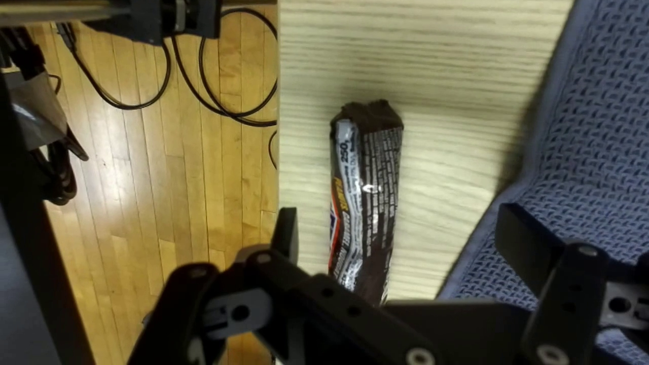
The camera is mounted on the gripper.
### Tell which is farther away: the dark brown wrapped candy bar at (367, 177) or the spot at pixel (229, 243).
The spot at pixel (229, 243)

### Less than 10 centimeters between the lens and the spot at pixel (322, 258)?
No

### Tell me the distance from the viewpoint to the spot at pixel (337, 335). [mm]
79 millimeters

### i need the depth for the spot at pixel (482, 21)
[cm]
15.3 centimeters

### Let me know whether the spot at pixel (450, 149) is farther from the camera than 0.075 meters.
Yes

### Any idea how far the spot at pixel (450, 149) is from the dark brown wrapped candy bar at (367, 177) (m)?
0.048 meters

